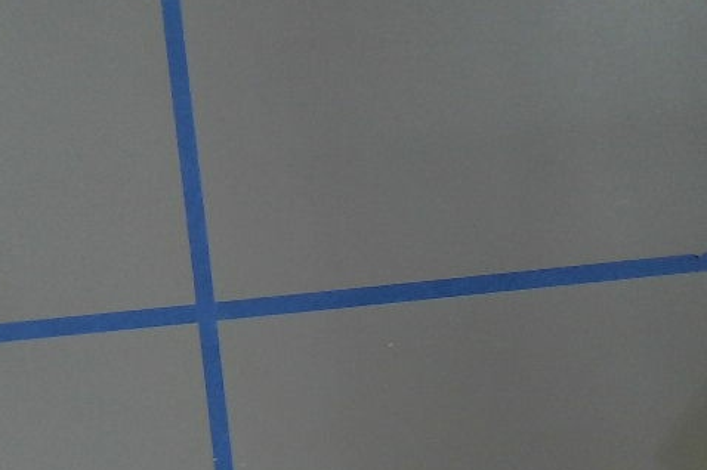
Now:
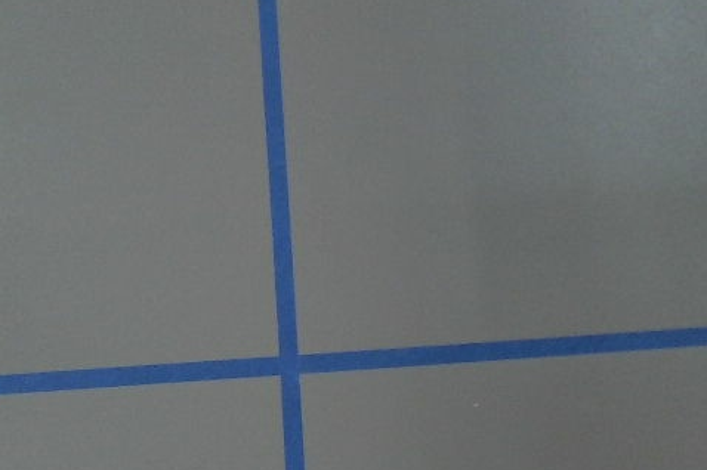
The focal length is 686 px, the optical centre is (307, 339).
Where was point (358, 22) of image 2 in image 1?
out of view
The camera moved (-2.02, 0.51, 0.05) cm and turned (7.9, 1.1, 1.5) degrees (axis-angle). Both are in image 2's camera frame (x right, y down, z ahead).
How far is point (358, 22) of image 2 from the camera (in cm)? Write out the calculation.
Same point in image 1: out of view, so can't triangulate
Estimated depth ≈ 37.7 cm
